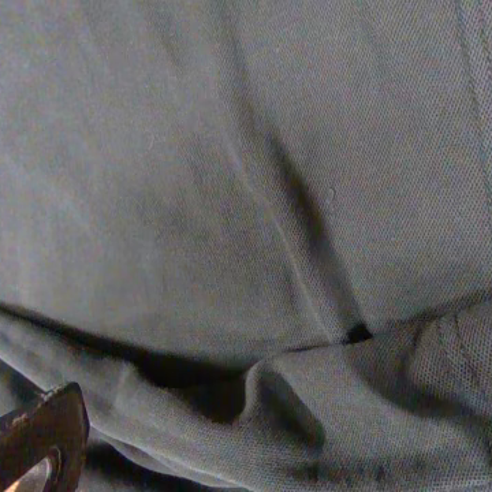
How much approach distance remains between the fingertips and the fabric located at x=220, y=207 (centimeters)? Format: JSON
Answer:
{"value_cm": 8}
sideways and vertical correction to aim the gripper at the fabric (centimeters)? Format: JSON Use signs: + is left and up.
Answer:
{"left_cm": 3, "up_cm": 2}
